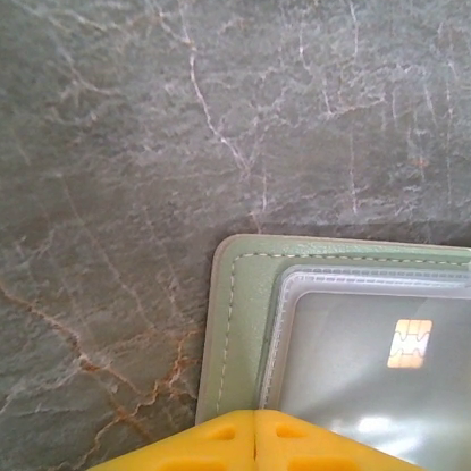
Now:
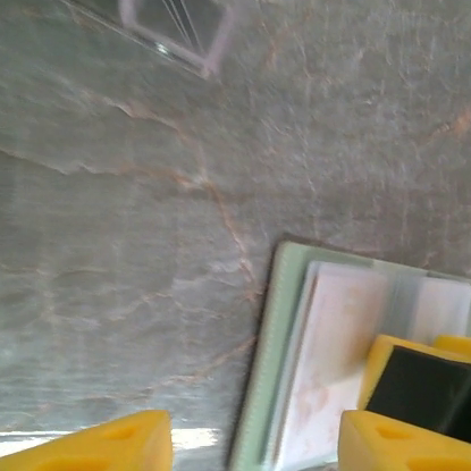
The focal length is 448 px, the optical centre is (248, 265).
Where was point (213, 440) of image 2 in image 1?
out of view
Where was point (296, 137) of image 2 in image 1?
[155, 32]
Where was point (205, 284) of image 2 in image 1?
[1, 427]
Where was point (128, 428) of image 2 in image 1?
on the gripper
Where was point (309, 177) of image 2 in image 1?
[219, 130]
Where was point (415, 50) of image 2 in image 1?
out of view
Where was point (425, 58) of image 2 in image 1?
out of view
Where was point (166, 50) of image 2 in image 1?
out of view
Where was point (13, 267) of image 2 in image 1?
out of view
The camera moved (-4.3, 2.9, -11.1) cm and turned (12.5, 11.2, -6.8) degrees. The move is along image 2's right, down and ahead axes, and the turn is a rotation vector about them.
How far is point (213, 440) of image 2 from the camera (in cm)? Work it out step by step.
In image 1: out of view, so can't triangulate
Estimated depth ≈ 18.5 cm
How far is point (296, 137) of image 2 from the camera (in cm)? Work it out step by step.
In image 1: (155, 32)
Lens distortion: small
With the camera's turn undone = (155, 32) rotated by (-12.5, -11.2, 6.8) degrees = (94, 123)
Shift in x = 94 − 296 = -202 px
Pixels from centre = 94 − 248 = -154 px
Depth = (focal length × move right − pixels from centre × move ahead) ÷ shift = (448 × (-4.3) − (-154) × (-11.1)) ÷ (-202) = (-1926.4 − 1709.4) ÷ (-202) = -3635.8 ÷ (-202) = 18.0 cm
